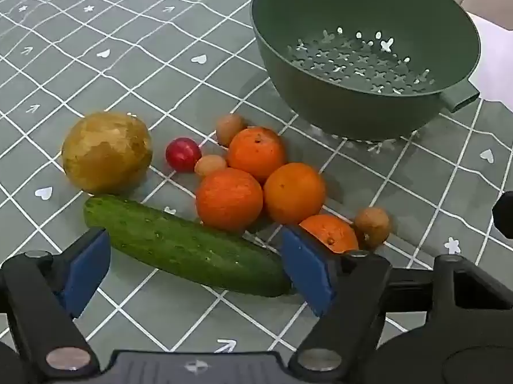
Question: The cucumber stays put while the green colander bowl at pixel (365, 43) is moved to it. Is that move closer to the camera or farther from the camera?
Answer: closer

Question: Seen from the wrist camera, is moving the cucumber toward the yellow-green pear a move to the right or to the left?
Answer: left

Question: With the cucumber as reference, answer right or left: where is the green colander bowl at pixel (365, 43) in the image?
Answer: right

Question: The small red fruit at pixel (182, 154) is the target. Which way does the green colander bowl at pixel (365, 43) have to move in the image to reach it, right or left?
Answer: left

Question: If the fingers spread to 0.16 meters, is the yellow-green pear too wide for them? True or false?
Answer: false

